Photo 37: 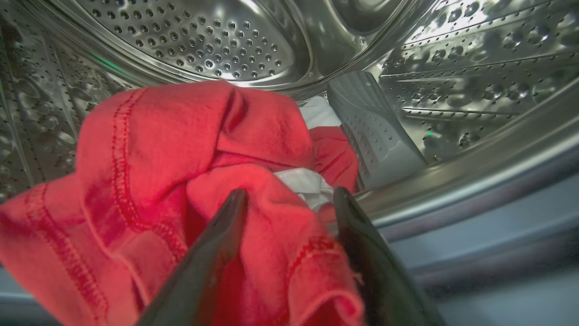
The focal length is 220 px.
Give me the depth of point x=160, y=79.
0.30 m
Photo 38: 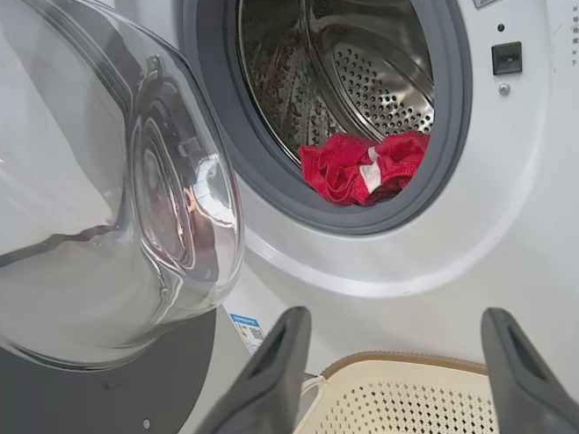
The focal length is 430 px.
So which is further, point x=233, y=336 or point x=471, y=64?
point x=233, y=336
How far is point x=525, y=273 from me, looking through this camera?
0.37 m
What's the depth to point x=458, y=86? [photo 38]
0.35 m
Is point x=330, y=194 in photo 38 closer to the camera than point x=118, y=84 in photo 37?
no
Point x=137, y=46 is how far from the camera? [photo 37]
0.28 m
